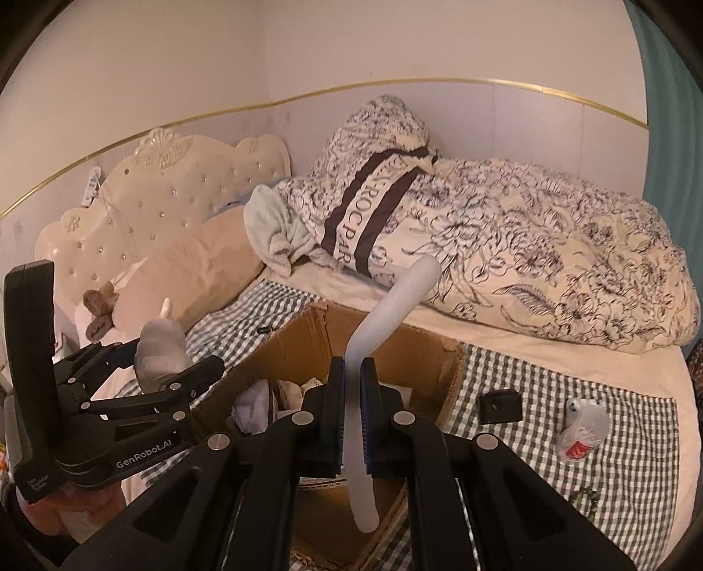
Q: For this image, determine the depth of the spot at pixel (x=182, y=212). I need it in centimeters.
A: Looks like 110.5 centimeters.
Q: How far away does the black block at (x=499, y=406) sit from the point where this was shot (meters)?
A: The camera is 0.333 meters from the black block at (x=499, y=406).
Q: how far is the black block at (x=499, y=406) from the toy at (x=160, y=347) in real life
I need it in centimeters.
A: About 41.3 centimeters, straight-line.
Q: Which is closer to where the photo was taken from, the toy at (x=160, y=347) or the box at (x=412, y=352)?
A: The toy, it seems.
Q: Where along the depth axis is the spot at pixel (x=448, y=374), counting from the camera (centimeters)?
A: 31.7 centimeters from the camera.
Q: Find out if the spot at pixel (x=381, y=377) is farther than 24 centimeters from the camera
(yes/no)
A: Yes.
